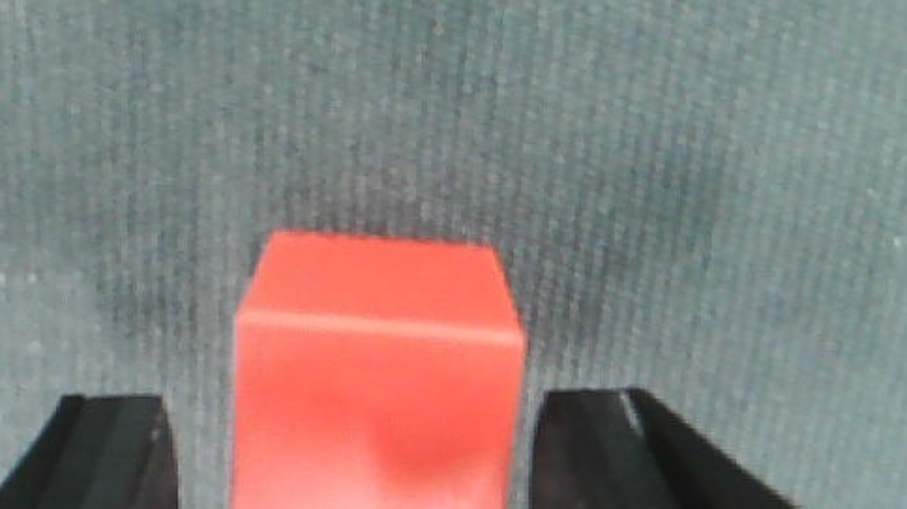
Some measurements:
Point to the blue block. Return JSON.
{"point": null}
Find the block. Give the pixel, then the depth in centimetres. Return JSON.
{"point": [377, 431], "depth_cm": 10.5}
